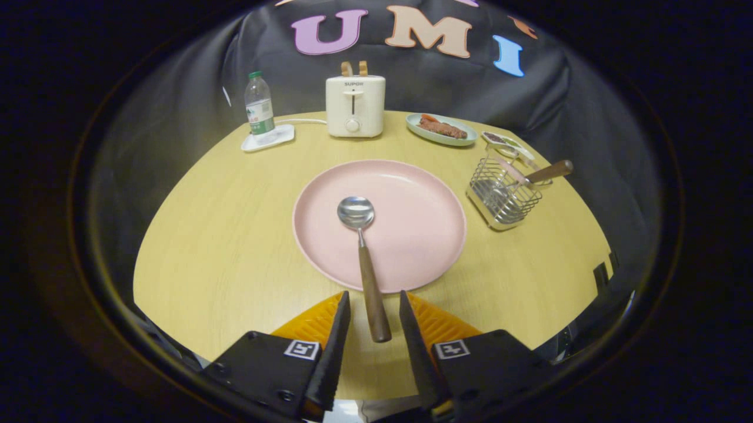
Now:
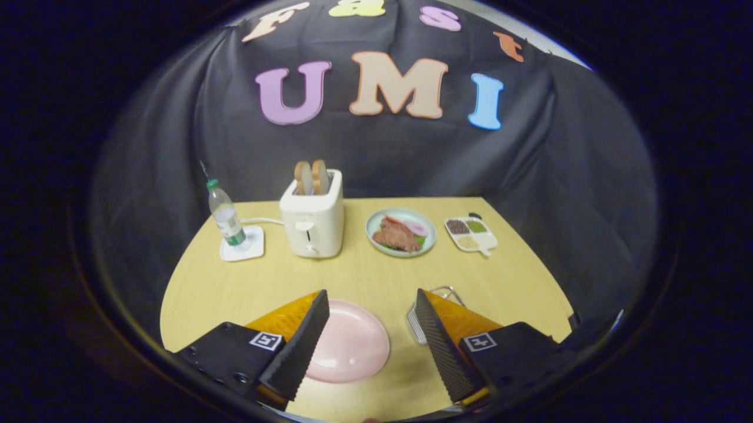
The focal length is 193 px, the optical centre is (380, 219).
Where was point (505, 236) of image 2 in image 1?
[540, 158]
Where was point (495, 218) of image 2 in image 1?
[525, 148]
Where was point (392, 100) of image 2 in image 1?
[424, 39]
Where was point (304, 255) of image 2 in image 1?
[342, 134]
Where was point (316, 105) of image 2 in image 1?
[352, 39]
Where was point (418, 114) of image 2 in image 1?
[448, 53]
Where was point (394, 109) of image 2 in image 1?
[426, 46]
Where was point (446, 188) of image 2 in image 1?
[477, 117]
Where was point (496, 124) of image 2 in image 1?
[519, 73]
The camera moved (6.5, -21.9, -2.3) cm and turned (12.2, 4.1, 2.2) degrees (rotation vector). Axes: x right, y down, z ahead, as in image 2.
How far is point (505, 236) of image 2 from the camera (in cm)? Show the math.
In image 1: (540, 158)
Lens distortion: too large to triangulate
Depth by eye ≈ 59.5 cm
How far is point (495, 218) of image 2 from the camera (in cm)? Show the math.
In image 1: (525, 148)
Lens distortion: too large to triangulate
Depth by eye ≈ 69.0 cm
